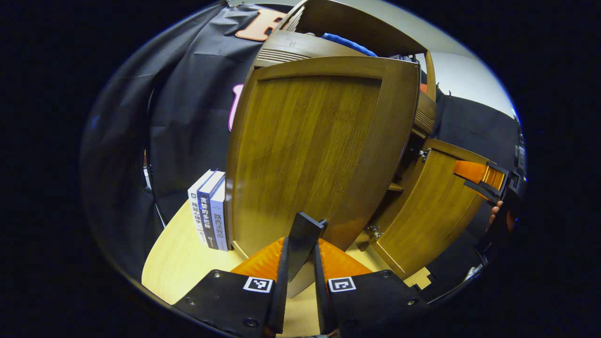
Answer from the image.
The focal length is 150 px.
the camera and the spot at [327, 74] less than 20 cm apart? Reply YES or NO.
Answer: YES
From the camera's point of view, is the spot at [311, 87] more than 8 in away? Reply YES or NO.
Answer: NO
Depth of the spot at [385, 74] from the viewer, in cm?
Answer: 7.9 cm
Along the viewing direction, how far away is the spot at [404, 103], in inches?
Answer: 2.9 in
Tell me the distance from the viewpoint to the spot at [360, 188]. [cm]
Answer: 10.8 cm
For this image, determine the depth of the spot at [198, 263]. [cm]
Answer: 30.7 cm
